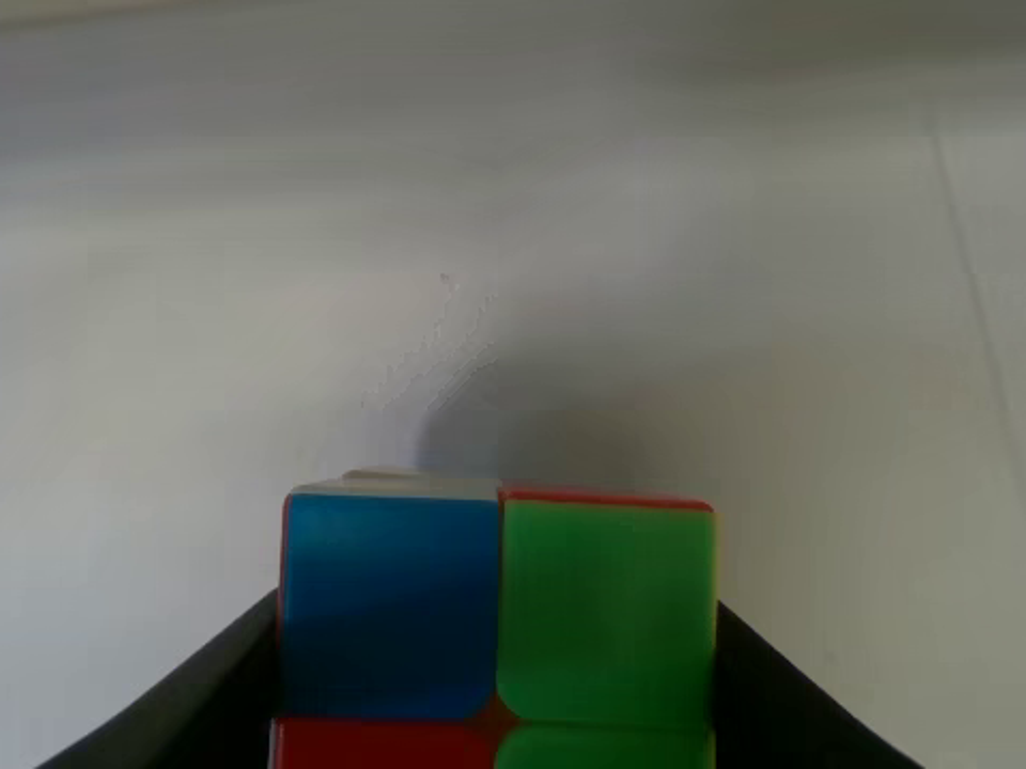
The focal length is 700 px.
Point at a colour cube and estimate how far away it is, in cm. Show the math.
Pixel: (501, 605)
Opposite edges: (281, 619), (712, 619)
Size in pixels = 712 - 281 = 431 px
Real size: about 5.4 cm
Depth = focal length * real size / size in pixels = 700 * 5.4 / 431 = 8.8 cm
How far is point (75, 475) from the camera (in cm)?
17.1
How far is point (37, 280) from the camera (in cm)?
18.6
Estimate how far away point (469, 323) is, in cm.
17.7
